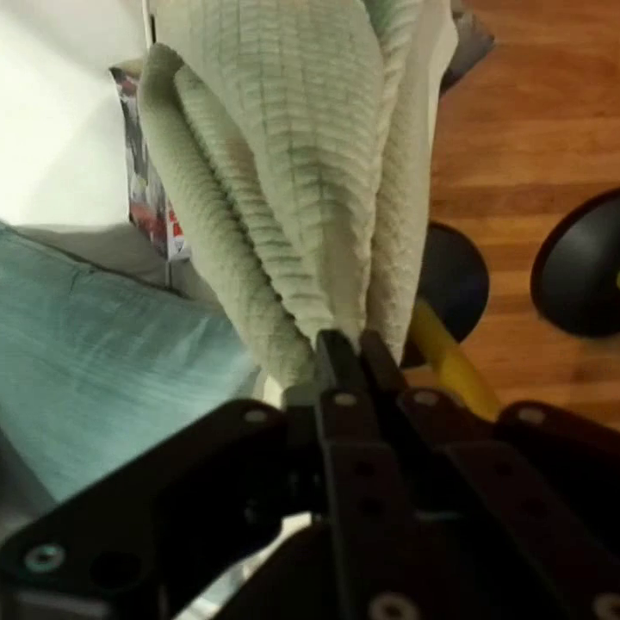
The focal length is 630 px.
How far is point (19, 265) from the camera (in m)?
0.641
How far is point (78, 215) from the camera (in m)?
0.695
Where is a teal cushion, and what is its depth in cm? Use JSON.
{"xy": [108, 360], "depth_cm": 57.1}
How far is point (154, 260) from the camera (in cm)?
73.8
